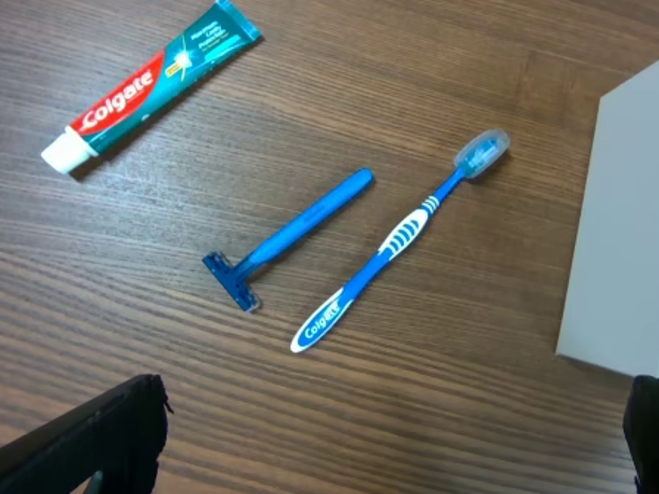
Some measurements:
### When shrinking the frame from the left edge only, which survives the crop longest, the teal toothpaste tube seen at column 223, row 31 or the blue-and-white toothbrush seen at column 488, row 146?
The blue-and-white toothbrush.

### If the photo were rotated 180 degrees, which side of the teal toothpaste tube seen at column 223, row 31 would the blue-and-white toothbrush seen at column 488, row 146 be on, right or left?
Left.

